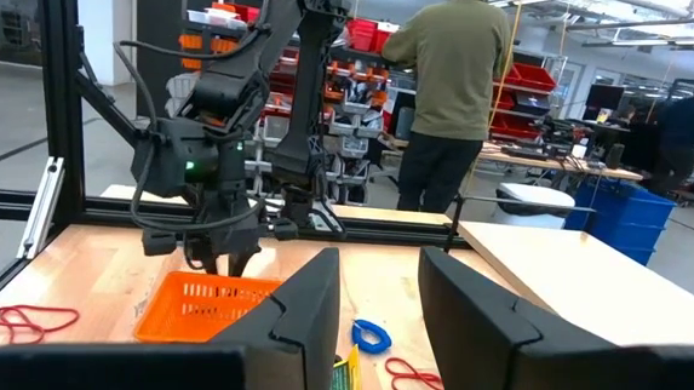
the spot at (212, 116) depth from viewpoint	43 cm
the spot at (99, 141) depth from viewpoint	339 cm
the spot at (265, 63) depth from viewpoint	46 cm
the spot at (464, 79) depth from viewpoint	159 cm
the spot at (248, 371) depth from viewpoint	3 cm
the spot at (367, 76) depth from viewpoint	223 cm
